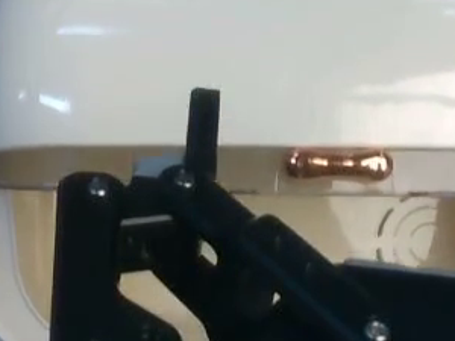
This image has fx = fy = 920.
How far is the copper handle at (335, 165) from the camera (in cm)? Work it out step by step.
Physical span ≈ 4.3 cm
Endpoints: (285, 165), (392, 165)
Span in the image = 392 − 285 = 107 px
Distance from the camera = focal length × physical span ÷ span in the image = 920 × 4.3 ÷ 107 = 37.0 cm
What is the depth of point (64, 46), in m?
0.383
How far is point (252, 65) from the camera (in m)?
0.377
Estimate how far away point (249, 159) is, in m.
0.373
